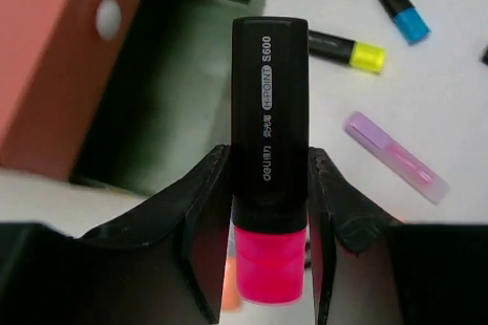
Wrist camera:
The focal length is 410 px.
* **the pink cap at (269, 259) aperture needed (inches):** 0.9
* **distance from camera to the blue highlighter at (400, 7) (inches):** 17.4
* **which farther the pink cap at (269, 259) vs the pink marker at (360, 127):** pink marker
